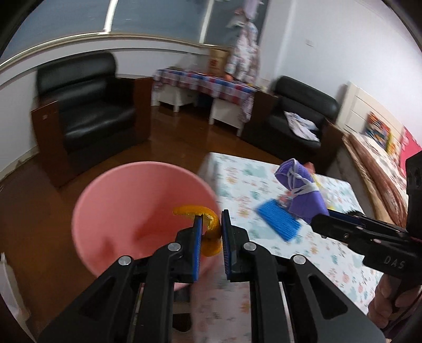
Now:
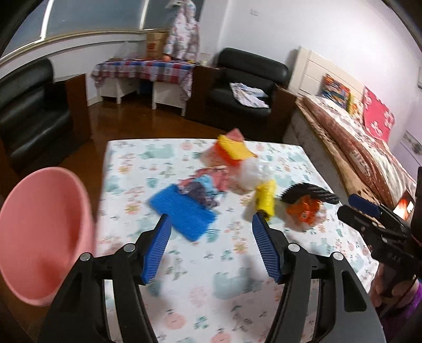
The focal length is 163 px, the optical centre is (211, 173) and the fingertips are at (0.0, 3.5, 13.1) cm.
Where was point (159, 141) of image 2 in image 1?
[254, 162]
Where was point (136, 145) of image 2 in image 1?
[237, 162]
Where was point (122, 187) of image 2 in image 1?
[232, 195]
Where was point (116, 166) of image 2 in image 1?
[224, 176]
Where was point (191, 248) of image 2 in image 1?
[286, 246]
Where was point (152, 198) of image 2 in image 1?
[259, 207]
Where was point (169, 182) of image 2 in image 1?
[268, 197]
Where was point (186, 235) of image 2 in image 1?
[283, 237]
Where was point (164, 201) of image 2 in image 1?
[269, 210]
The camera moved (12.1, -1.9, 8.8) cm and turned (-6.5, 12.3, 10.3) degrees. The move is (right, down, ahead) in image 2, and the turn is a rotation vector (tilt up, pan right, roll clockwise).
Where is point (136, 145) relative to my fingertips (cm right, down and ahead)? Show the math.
Match in image 1: (237, 162)
Lens distortion: too large to triangulate
Estimated depth ≈ 30.3 cm
Right of the camera ≈ -15.3 cm
Down from the camera ≈ -5.8 cm
From the fingertips = (right, down, depth) - fingertips = (-15.3, -5.8, 30.3) - (0.0, 3.5, 13.1) = (-15.3, -9.3, 17.2) cm
Between the fingers? no
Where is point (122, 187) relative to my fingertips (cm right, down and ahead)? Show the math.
Match in image 1: (232, 195)
Lens distortion: too large to triangulate
Estimated depth ≈ 23.3 cm
Right of the camera ≈ -14.4 cm
Down from the camera ≈ 2.2 cm
From the fingertips = (right, down, depth) - fingertips = (-14.4, 2.2, 23.3) - (0.0, 3.5, 13.1) = (-14.4, -1.3, 10.2) cm
Between the fingers? no
